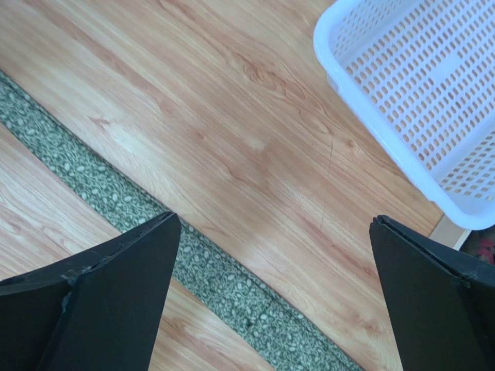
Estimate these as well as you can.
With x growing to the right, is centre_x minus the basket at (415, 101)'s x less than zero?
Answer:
Yes
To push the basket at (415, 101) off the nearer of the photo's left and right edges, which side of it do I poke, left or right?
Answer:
Left
